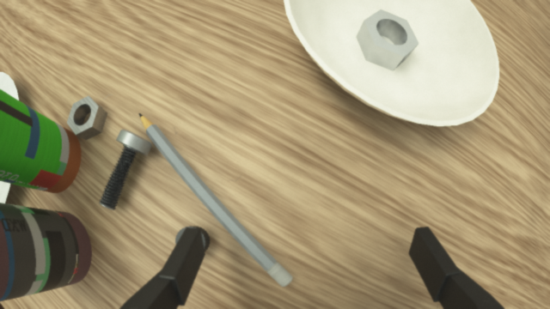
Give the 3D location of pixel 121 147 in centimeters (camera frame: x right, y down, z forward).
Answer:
(-10.4, -0.5, 16.6)

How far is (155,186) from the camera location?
161mm

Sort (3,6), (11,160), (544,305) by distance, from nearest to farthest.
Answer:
(11,160)
(544,305)
(3,6)

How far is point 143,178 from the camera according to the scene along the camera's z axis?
0.532 ft

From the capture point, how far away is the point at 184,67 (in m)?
0.182

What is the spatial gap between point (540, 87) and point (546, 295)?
22.7 cm

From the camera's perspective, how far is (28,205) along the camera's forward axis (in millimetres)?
151

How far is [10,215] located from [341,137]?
19.8cm

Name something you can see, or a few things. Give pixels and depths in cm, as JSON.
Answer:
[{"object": "pencil", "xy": [216, 205], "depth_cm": 15.2}, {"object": "nut", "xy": [390, 31], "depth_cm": 18.4}, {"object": "bowl", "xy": [425, 77], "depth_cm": 18.4}, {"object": "bolt", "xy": [123, 166], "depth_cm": 14.9}]

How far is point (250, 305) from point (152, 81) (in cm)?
16.4

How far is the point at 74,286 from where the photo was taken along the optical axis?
140 millimetres

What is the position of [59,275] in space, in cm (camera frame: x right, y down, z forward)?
(-12.5, 7.0, 11.3)

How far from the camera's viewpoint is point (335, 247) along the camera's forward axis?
157 mm

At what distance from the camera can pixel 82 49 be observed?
0.607 feet

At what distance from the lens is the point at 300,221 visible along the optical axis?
0.525 feet

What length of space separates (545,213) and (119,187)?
1.165 feet

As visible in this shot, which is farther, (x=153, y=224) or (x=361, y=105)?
(x=361, y=105)

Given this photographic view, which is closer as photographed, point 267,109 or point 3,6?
point 267,109
